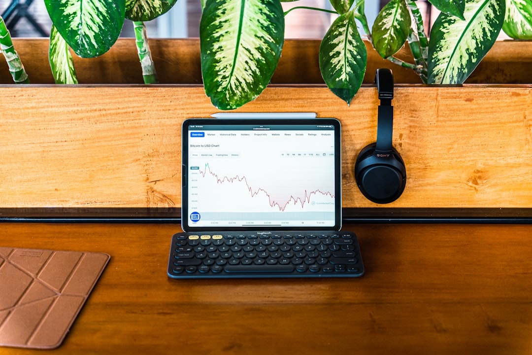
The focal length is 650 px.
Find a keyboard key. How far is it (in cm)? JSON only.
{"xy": [259, 268], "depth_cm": 92.4}
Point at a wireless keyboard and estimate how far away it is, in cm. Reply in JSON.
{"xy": [265, 255], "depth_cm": 94.7}
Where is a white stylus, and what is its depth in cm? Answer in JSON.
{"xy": [264, 115], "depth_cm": 100.1}
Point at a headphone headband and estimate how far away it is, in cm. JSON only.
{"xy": [384, 109], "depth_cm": 98.6}
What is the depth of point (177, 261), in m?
0.938
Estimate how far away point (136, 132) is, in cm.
101.7
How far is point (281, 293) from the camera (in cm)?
89.0
